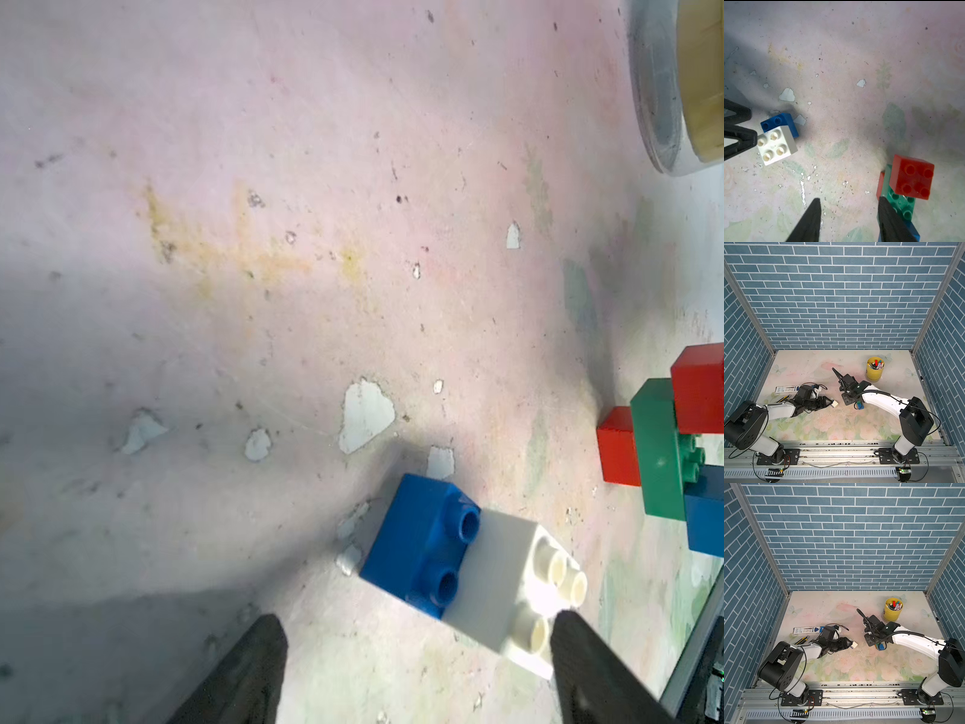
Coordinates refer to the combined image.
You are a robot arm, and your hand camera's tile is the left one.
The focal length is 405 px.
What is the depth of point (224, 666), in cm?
7.5
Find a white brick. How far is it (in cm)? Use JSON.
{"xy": [509, 565], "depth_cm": 10.6}
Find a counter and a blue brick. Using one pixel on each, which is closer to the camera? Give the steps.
Counter: at (165, 252), depth ≈ 8.0 cm
Blue brick: at (415, 538), depth ≈ 11.0 cm
Comparison: 8.0 < 11.0
Closer: counter
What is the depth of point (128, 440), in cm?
7.7
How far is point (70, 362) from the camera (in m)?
0.071
